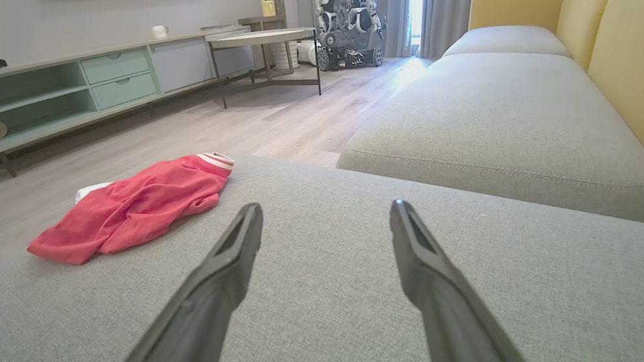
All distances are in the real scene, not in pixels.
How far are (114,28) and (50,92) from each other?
2.191ft

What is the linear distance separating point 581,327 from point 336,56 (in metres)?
3.342

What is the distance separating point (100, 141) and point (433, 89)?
2015 mm

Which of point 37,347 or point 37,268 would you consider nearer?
point 37,347

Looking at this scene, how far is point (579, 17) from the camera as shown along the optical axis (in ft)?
4.733

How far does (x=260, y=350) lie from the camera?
0.232 metres

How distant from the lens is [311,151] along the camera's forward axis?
1.512 m

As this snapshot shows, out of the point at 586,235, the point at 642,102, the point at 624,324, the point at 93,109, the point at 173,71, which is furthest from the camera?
the point at 173,71

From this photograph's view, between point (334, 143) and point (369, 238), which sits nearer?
point (369, 238)

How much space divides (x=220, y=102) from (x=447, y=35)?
2446 millimetres

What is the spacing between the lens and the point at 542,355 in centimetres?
20.3

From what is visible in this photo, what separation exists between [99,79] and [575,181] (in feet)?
7.426

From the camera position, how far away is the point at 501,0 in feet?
7.613

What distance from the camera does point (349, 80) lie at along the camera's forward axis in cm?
277.7

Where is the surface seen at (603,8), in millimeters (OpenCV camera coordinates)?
(1070, -660, 1170)

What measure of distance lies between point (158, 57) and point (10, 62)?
789 mm

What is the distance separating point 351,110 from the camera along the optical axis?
2.020 m

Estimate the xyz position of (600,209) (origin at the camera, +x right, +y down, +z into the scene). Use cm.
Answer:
(42.6, 4.3, 47.3)

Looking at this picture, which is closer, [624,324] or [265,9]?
[624,324]

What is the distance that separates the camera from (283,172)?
508 millimetres

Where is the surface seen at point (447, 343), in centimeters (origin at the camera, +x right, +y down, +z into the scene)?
(2.6, 3.4, 6.5)

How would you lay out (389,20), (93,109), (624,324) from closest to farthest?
1. (624,324)
2. (93,109)
3. (389,20)

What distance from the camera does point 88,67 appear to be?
1.788 meters
